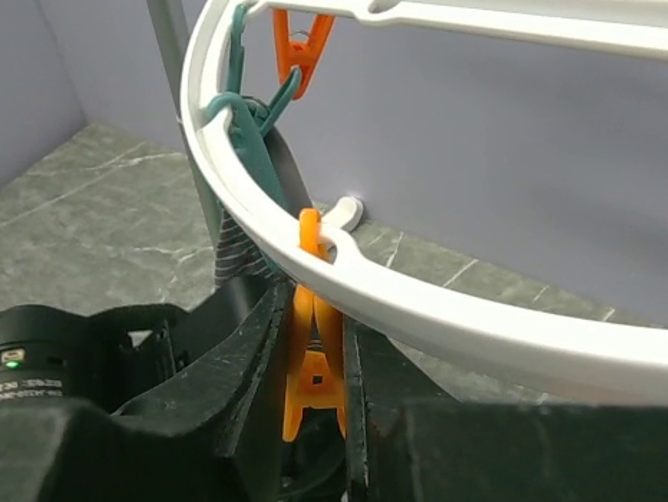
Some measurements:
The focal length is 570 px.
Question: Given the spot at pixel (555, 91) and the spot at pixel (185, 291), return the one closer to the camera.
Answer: The spot at pixel (555, 91).

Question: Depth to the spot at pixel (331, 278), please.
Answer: 11.9 cm.

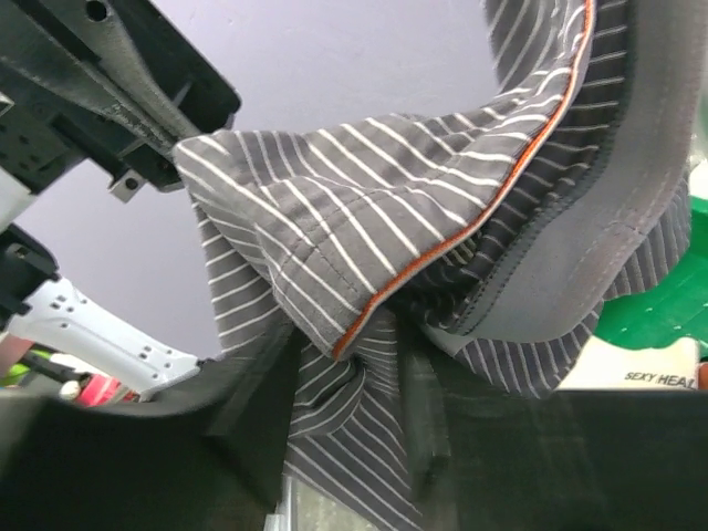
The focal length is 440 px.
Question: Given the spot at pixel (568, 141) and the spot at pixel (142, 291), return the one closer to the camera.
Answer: The spot at pixel (568, 141).

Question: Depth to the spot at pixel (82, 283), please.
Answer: 75.8 cm.

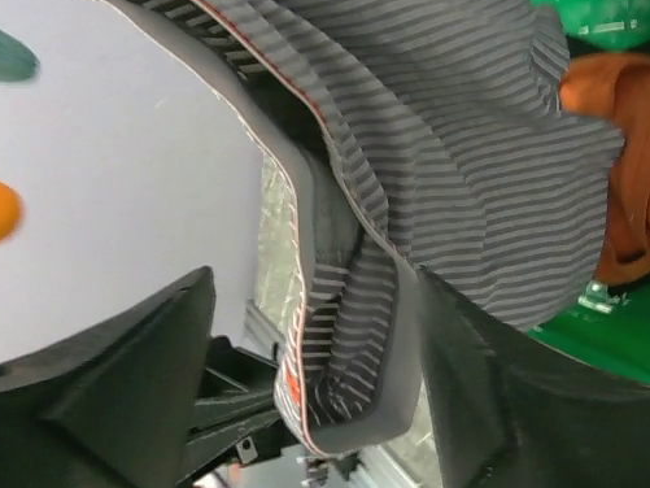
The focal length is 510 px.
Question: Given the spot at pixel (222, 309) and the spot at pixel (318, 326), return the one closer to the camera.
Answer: The spot at pixel (318, 326).

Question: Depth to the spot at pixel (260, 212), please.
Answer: 89.6 cm.

